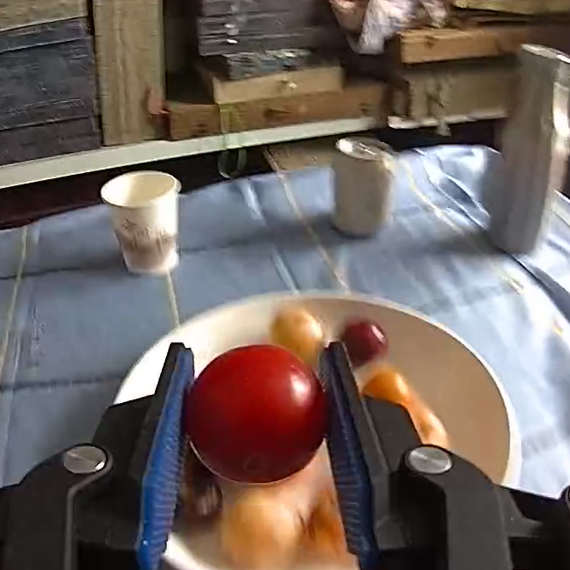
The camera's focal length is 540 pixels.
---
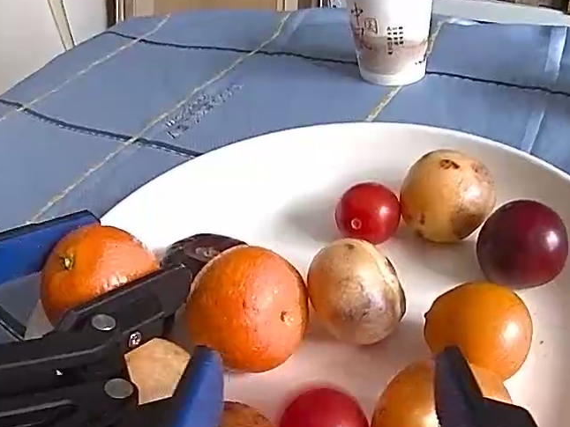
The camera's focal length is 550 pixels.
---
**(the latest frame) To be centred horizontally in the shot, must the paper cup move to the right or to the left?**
left

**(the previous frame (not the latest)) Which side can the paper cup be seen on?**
left

